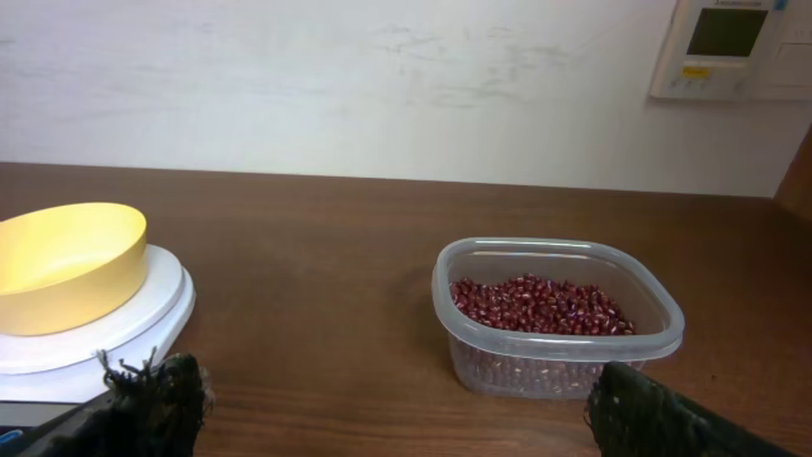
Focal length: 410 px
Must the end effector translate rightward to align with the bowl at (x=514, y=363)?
yes
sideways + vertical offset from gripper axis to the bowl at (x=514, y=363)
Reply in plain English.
The sideways and vertical offset from the gripper's axis to the bowl at (x=514, y=363) is 7.0 cm to the right and 11.6 cm down.
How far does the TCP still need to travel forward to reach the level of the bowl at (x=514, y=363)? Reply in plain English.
That'd be 13.0 cm.
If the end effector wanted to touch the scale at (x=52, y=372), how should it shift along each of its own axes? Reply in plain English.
Move 22.9 cm to the left, 12.6 cm down and 13.0 cm forward.
